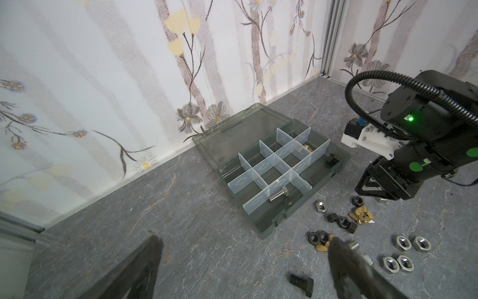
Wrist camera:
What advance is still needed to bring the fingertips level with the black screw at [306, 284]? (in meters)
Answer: Around 0.100 m forward.
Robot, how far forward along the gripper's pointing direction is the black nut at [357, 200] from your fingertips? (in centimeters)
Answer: Still 23.6 cm.
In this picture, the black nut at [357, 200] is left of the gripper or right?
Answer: Hmm, right.
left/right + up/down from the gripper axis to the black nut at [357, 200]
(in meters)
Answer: It's 0.272 m right and 0.195 m down.
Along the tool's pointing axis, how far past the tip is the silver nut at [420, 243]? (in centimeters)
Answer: The silver nut at [420, 243]: 15.0 cm.
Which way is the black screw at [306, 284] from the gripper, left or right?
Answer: It's right for the black screw at [306, 284].
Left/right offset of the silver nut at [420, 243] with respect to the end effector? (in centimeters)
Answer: Should be 35.3 cm right.
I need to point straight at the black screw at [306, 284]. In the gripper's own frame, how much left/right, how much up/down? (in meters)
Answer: Move 0.114 m right and 0.255 m down.
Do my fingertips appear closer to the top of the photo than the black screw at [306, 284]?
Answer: Yes.
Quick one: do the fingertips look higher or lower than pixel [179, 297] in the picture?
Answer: In the picture, the fingertips appear higher than pixel [179, 297].
